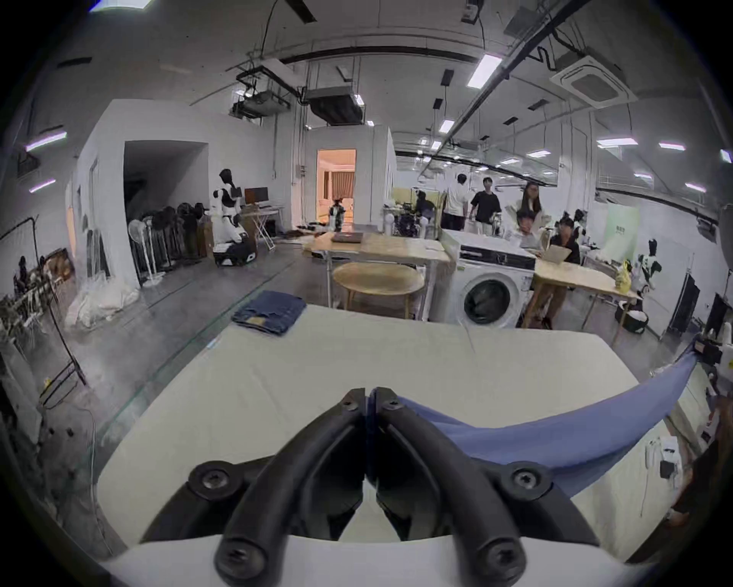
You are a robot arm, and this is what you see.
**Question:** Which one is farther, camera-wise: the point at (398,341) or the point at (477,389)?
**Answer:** the point at (398,341)

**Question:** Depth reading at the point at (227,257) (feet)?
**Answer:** 9.6 ft

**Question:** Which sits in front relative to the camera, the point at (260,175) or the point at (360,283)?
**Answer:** the point at (360,283)

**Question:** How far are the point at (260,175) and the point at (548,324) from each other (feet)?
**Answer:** 21.2 ft

